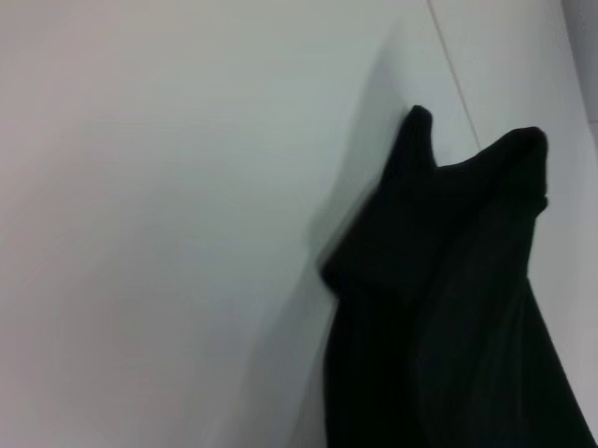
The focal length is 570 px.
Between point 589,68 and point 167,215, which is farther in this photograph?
point 589,68

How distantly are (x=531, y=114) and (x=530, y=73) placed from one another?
0.048 meters

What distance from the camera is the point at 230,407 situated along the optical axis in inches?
6.17

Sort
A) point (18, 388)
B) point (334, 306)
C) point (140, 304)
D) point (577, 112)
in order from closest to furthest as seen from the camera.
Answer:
point (18, 388), point (140, 304), point (334, 306), point (577, 112)

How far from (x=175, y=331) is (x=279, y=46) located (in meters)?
0.109

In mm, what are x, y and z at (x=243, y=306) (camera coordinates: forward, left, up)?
(167, 14, -23)

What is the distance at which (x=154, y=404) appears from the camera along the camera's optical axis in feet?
0.447

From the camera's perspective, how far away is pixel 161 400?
0.138 m

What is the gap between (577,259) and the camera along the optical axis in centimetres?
67.5

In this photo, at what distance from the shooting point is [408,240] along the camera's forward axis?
0.238 metres

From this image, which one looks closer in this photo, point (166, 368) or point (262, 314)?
point (166, 368)

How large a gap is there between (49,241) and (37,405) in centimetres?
3.3

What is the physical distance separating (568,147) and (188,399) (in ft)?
2.276

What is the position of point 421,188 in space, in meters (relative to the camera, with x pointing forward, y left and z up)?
(0.257, -0.058, 0.018)

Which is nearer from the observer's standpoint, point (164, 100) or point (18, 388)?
point (18, 388)

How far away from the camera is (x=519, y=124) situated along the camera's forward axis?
50.5 centimetres

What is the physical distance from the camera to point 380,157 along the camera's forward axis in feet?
0.852

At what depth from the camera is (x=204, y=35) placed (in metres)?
0.166

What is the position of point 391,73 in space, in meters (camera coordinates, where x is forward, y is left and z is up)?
(0.281, -0.048, 0.076)

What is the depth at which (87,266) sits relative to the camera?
125 millimetres

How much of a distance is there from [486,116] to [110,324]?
35.5 cm

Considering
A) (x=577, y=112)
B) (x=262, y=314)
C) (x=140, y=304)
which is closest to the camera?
(x=140, y=304)
